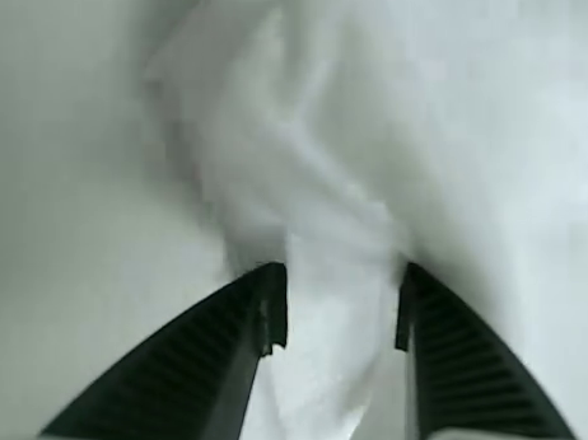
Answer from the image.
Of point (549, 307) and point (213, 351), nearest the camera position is point (213, 351).
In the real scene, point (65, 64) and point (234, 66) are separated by 3 centimetres, point to point.
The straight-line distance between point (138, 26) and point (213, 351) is 6 centimetres.
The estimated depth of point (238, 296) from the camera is 12 centimetres.
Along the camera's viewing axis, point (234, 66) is 11 centimetres out.
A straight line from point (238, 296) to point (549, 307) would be 8 centimetres long.
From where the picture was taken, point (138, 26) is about 11 centimetres away.
